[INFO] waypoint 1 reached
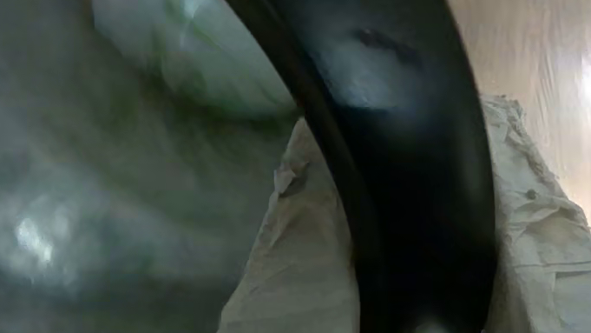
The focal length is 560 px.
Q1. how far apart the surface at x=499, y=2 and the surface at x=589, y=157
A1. 8.8 inches

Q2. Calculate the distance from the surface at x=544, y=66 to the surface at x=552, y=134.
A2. 3.4 inches

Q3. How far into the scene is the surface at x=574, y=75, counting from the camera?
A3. 24.4 inches

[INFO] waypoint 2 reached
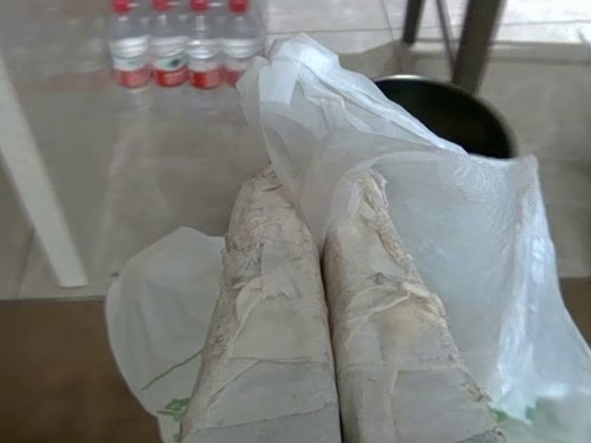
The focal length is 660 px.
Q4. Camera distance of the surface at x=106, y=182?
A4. 39.7 inches

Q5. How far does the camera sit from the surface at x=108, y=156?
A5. 40.5 inches

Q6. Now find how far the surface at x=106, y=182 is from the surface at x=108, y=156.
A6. 1.8 inches

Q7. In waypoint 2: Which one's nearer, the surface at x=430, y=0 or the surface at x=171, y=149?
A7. the surface at x=171, y=149

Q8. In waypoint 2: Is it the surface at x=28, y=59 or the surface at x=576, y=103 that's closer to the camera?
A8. the surface at x=28, y=59

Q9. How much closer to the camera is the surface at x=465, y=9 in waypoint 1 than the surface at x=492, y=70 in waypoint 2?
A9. 24.5 inches

